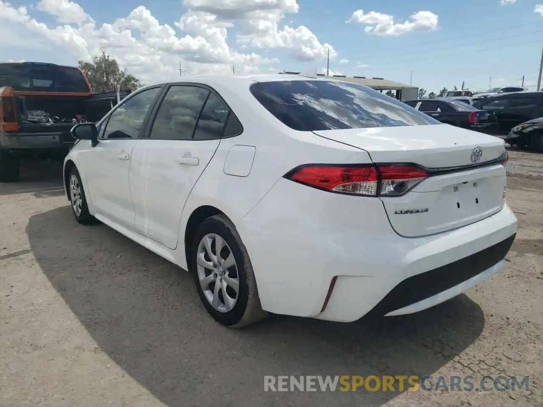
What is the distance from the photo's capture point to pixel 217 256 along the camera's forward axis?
2891mm

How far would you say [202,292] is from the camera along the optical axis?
10.1 feet

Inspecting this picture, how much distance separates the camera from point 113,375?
8.16 feet

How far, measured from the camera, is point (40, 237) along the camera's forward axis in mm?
4855

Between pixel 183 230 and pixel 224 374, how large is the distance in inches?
42.4

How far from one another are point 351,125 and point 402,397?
1523 mm

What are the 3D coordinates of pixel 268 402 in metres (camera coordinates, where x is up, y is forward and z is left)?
(-1.01, 2.28, 0.01)

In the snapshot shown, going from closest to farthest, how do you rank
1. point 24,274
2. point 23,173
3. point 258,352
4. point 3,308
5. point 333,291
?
1. point 333,291
2. point 258,352
3. point 3,308
4. point 24,274
5. point 23,173

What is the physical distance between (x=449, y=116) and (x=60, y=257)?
42.2 ft

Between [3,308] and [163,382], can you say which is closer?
[163,382]

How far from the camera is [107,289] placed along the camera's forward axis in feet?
11.7

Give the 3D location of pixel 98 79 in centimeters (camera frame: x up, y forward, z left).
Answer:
(1562, 5619, 2176)

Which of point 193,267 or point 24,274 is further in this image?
point 24,274

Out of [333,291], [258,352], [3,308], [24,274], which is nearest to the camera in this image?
[333,291]

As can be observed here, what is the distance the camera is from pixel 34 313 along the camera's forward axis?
319 centimetres

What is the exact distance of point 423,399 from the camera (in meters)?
2.28

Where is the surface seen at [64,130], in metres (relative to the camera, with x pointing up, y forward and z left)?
(1.23, 7.52, 3.48)

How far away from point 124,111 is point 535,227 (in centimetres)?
458

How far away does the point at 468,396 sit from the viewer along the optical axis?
2.30 meters

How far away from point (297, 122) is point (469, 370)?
67.2 inches

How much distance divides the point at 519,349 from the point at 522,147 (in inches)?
469

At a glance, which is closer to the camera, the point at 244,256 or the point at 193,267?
the point at 244,256

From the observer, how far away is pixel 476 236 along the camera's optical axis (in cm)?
255
